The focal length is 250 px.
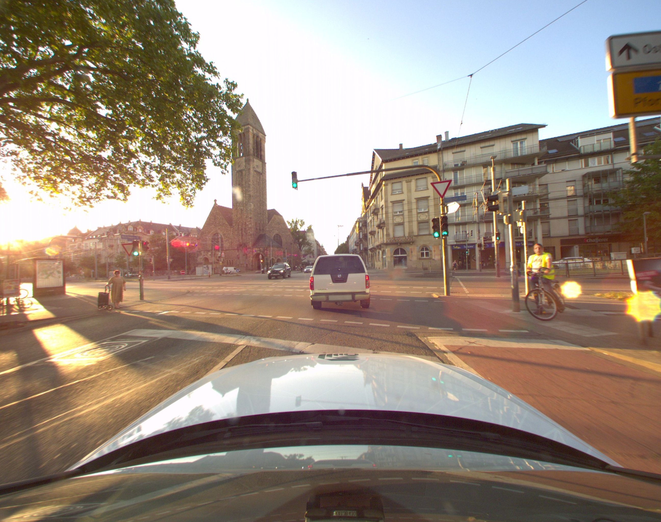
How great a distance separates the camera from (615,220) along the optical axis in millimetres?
33164

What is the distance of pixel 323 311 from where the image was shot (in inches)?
283

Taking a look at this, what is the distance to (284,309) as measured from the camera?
798 cm

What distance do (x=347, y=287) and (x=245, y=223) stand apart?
68.2 m

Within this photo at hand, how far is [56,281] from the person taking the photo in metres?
16.3

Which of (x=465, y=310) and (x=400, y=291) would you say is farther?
(x=400, y=291)

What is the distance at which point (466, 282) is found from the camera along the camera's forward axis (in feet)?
48.7

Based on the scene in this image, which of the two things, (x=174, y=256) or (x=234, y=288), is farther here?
(x=174, y=256)

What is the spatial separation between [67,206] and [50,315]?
15.5 m

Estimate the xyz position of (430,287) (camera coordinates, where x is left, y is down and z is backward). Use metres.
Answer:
(-4.93, 1.43, -12.79)

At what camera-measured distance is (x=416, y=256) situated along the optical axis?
130 feet

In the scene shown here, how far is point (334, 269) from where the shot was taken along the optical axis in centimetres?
714

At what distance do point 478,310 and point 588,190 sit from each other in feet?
137

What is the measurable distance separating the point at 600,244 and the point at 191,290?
5796 centimetres

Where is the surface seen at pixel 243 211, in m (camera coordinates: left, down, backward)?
(25.68, -13.33, -69.20)

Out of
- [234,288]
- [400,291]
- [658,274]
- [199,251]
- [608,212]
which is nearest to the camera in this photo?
[658,274]

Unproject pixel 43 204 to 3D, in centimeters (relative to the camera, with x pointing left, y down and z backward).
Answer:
(1871, -349, -1586)

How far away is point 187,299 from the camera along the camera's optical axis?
1279cm

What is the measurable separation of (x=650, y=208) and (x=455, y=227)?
63.5ft

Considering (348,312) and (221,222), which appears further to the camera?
(221,222)

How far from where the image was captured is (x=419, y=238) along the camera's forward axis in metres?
39.4

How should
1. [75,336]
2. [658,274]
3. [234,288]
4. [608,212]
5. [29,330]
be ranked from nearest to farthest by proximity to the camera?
[658,274] < [75,336] < [29,330] < [234,288] < [608,212]

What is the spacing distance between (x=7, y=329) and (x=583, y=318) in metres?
15.1
